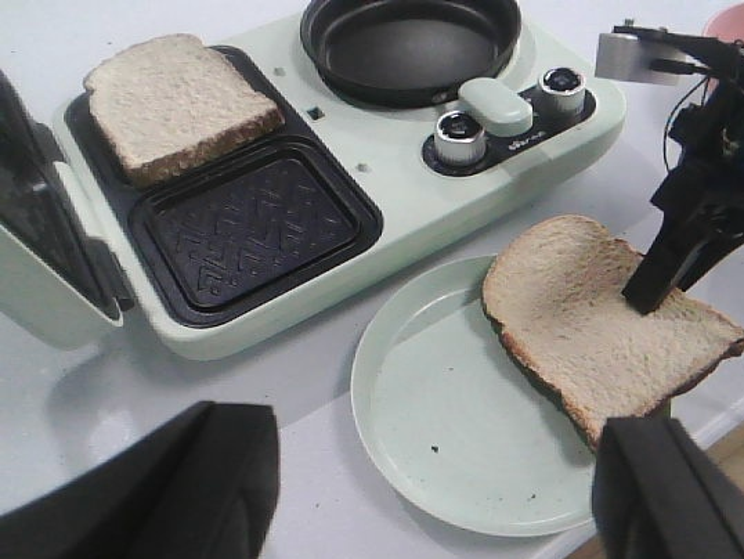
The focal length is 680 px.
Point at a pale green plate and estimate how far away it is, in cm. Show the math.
Location: (459, 432)
Endpoints: (397, 291), (520, 535)
Span in the image = √((520 - 397)² + (535 - 291)²) = 273 px
Physical span ≈ 16.4 cm
Distance = focal length · physical span / span in the image = 680 · 16.4 / 273 = 40.8 cm
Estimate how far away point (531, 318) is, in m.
0.406
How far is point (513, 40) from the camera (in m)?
0.500
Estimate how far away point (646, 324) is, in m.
0.390
